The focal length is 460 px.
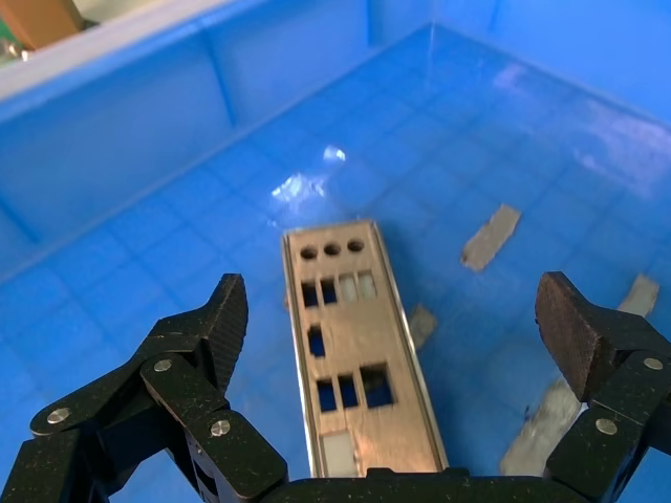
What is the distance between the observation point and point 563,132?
30.0cm

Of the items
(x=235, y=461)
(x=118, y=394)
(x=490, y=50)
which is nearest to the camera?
(x=235, y=461)

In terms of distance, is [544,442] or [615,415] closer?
[615,415]

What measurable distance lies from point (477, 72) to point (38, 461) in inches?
14.10

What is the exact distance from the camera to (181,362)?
0.109 meters

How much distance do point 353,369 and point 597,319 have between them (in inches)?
3.90

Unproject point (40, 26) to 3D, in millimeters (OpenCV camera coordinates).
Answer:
(-986, -754, 1576)

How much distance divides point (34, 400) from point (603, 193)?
1.051 feet

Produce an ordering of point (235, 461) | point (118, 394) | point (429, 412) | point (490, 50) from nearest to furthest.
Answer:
point (235, 461) → point (118, 394) → point (429, 412) → point (490, 50)

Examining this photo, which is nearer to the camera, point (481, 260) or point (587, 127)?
point (481, 260)

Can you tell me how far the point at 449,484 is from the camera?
0.070 meters

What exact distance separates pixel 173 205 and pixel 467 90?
0.735 ft

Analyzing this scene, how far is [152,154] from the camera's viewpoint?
27.6cm

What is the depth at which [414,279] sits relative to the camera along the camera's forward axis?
0.790 ft

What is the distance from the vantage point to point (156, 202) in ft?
0.932

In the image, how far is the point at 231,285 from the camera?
146mm

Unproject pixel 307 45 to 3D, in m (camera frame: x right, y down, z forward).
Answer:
(-0.019, -0.142, 0.316)

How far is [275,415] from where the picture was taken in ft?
0.661

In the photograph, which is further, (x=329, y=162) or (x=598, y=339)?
(x=329, y=162)

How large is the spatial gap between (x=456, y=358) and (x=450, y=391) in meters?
0.017

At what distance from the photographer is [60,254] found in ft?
0.861

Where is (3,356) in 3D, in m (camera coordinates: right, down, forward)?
(-0.160, 0.051, 0.226)

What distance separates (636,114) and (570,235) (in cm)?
12.1
